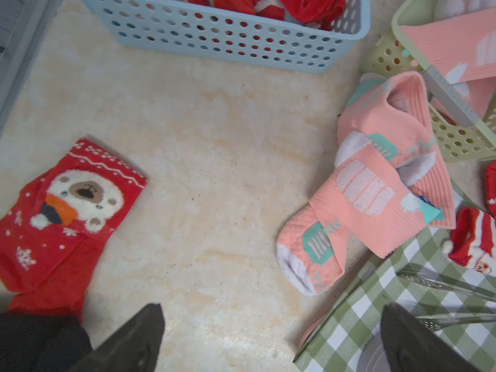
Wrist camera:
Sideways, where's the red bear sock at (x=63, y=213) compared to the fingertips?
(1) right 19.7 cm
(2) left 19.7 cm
(2)
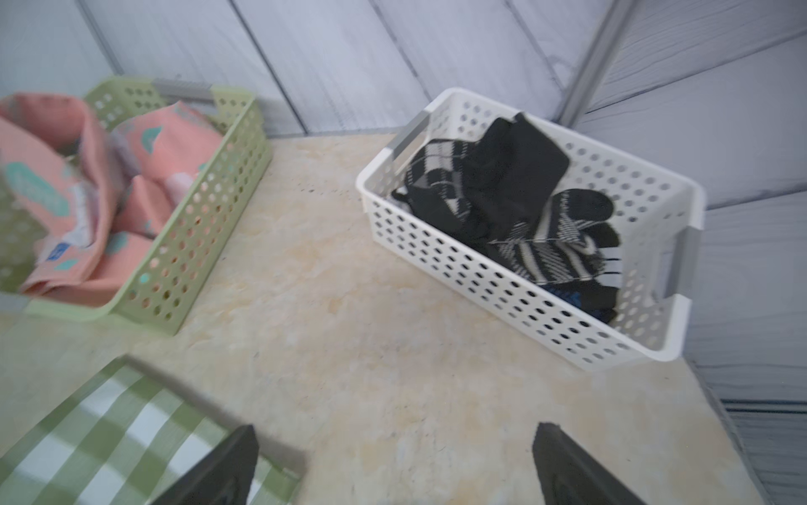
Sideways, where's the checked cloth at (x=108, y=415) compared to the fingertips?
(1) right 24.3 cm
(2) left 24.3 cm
(2)
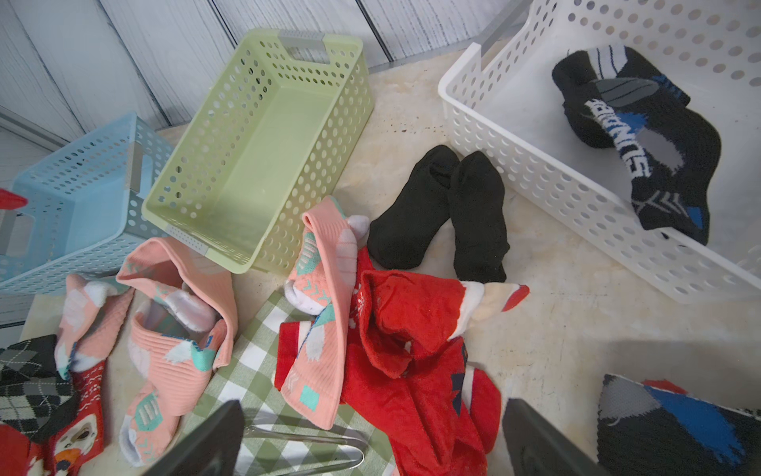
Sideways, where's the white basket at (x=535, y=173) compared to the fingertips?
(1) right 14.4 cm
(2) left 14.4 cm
(1)
